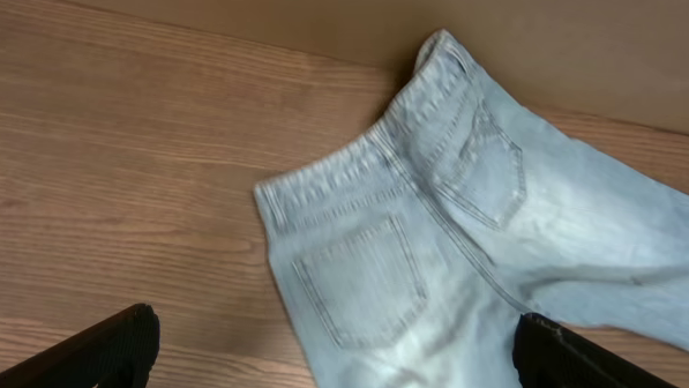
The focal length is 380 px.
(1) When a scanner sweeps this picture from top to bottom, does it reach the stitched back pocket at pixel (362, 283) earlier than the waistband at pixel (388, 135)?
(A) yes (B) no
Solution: (B) no
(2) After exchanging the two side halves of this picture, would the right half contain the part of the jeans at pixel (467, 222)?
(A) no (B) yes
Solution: (A) no
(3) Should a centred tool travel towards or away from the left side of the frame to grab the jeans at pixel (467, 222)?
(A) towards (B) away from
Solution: (B) away from
